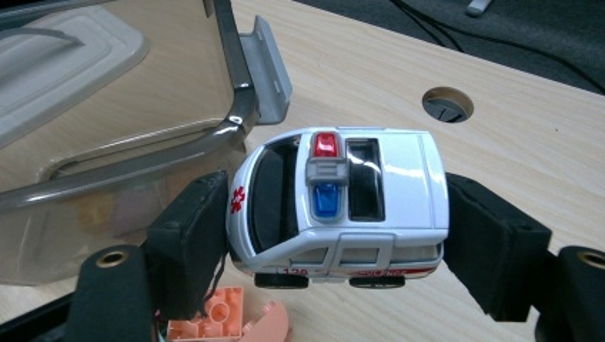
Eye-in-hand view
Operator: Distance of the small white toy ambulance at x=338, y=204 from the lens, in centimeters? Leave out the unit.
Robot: 7.5
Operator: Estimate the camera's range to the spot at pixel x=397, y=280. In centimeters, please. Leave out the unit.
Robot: 8.6
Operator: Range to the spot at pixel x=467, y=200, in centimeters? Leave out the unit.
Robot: 8.0
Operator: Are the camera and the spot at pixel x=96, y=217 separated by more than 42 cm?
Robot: no
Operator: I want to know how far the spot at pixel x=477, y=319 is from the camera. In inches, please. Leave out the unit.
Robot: 8.2
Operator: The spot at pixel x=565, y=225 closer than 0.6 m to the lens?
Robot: yes
